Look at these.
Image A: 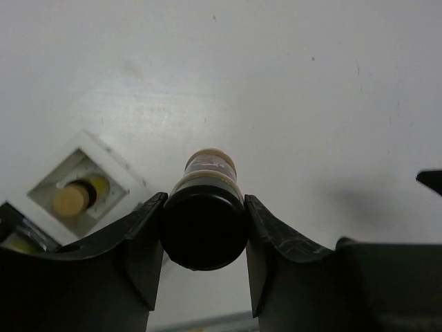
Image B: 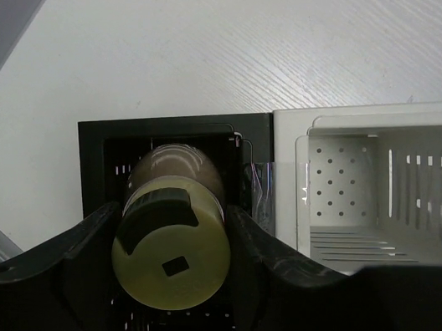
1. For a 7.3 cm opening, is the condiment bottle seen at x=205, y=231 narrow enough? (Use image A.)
Yes
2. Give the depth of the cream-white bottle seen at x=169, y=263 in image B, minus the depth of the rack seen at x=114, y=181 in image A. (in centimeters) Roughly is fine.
-22 cm
